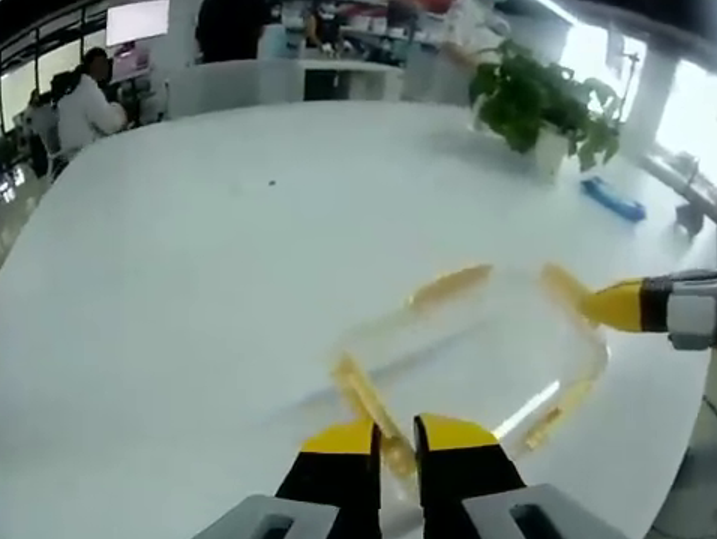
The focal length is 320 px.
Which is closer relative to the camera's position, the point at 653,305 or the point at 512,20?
the point at 653,305

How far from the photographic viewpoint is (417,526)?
0.15m

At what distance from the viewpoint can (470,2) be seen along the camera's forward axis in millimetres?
1012

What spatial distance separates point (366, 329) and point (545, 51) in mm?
5390

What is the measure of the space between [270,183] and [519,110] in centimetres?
51.2

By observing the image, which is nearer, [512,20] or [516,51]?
[516,51]

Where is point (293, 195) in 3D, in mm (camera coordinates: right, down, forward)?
(-98, -109, 460)

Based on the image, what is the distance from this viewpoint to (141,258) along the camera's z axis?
1.069 ft

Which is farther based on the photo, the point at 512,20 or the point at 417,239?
the point at 512,20

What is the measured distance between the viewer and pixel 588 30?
8.854ft

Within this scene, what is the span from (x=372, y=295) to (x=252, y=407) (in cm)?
15.6

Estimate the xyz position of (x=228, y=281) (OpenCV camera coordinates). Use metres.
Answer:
(-0.134, 0.012, 0.309)

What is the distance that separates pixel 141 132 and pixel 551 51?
5.22 metres

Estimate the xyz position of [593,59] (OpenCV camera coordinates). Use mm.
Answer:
(3248, -3083, 2874)

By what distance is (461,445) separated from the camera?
0.08 meters

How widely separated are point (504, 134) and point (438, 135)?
243mm

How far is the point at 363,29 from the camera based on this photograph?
338.0 cm

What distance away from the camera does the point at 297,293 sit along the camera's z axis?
0.30 meters

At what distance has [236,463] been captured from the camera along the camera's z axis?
0.568 ft

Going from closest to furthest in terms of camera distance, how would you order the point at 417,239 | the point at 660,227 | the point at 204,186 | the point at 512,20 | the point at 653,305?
the point at 653,305
the point at 417,239
the point at 204,186
the point at 660,227
the point at 512,20

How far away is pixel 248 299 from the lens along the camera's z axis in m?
0.29

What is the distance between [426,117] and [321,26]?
142.79 inches

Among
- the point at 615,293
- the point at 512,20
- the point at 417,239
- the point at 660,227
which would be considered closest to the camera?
the point at 615,293
